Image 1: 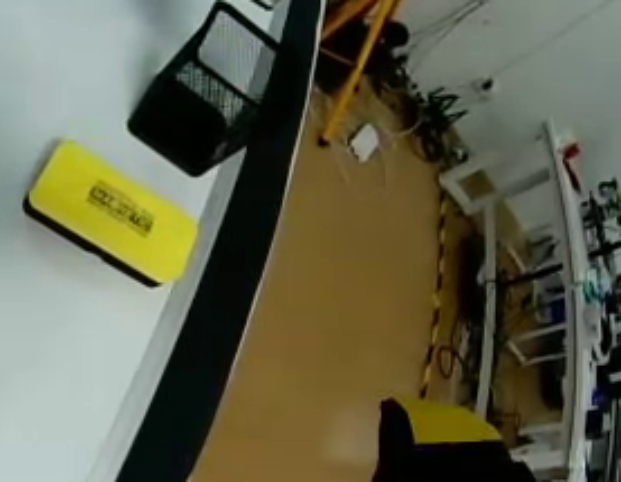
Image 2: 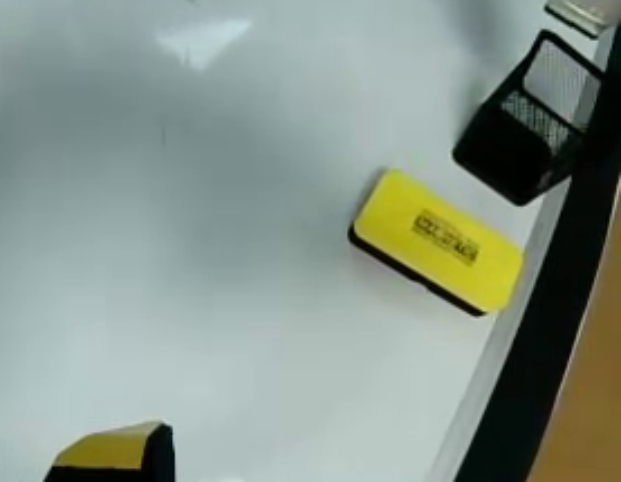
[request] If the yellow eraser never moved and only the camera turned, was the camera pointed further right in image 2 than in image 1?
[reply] no
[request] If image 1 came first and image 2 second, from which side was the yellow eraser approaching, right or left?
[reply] left
